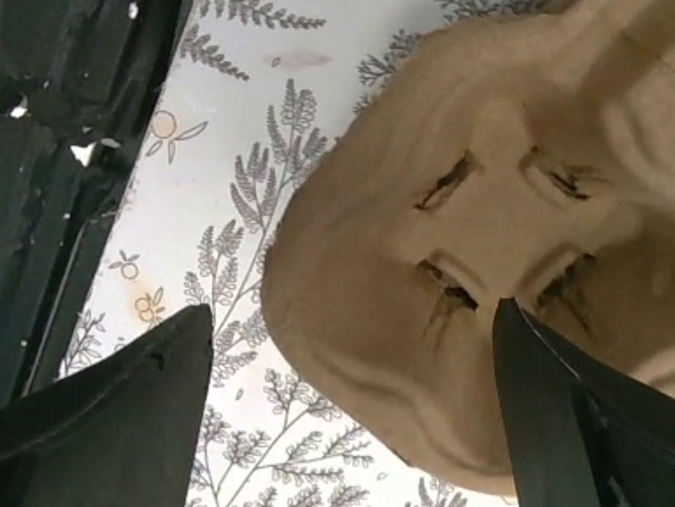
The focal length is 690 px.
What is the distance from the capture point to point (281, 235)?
0.16m

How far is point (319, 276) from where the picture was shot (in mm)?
168

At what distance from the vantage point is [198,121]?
0.21 m

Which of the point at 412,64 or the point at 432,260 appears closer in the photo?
the point at 412,64

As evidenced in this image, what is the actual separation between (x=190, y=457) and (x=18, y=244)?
0.14 metres

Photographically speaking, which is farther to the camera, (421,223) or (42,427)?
(421,223)

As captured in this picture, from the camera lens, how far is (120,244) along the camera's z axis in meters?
0.23

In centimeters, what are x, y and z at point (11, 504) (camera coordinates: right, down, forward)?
(-3.1, 2.4, 6.7)

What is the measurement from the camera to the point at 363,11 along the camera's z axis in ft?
0.64

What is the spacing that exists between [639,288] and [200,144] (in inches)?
5.26

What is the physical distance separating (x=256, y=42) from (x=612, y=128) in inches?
4.23

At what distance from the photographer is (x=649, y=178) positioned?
0.476 feet

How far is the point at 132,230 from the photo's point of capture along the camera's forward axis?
228 millimetres

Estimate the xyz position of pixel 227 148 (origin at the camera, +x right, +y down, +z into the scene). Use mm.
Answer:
(-34, -33, 214)

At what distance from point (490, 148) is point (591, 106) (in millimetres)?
45

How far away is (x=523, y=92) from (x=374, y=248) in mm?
63

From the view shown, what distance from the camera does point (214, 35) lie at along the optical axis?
0.20 metres

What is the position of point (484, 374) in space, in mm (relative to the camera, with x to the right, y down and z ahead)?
(40, 33, 187)

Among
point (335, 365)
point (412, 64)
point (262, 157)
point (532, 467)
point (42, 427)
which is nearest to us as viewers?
point (42, 427)

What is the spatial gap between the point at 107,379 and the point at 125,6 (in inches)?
5.60

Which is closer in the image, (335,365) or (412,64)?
(412,64)

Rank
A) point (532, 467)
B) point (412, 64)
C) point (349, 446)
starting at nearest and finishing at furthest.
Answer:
point (532, 467), point (412, 64), point (349, 446)

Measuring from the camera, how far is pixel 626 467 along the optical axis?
0.08m
